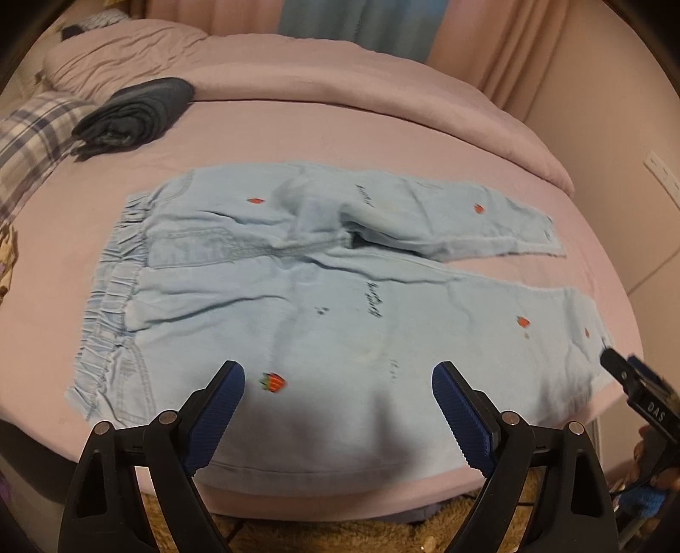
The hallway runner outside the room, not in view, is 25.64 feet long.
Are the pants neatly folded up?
No, they are spread out flat.
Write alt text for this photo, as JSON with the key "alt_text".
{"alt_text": "Light blue pants with small strawberry designs laid flat on a pink bed, seen past a black and blue gripper."}
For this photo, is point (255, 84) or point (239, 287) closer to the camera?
Point (239, 287) is in front.
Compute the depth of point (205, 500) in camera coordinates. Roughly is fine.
Close to 11 cm.
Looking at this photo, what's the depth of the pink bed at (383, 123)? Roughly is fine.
About 49 cm.
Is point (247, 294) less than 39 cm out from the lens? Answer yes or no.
yes
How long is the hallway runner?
The hallway runner is 25.64 feet long.
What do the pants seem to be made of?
Light blue denim
